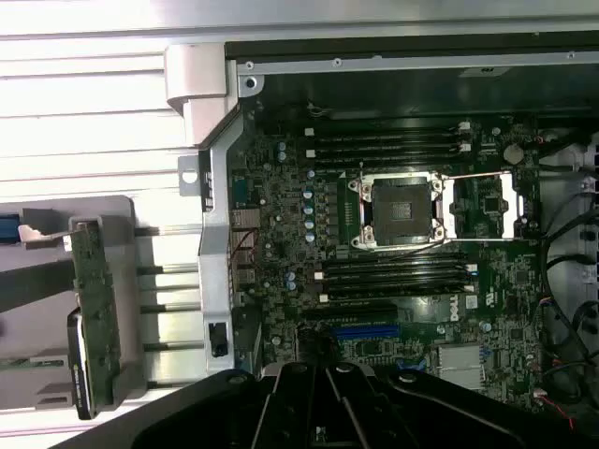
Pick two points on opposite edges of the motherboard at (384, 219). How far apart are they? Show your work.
Real span ≈ 24.4 cm
Opposite edges: (384, 368), (385, 120)
Span in the image = √((385 - 384)² + (368 - 120)²) = 248 px
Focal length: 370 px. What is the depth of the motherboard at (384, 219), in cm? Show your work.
Depth = focal length × real span / span in the image = 370 × 24.4 / 248 = 36.4 cm
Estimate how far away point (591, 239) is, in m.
0.371
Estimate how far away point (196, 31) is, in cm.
36.6
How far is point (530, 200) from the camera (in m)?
0.364
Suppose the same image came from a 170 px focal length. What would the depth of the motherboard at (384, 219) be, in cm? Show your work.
Depth = focal length × real span / span in the image = 170 × 24.4 / 248 = 16.7 cm
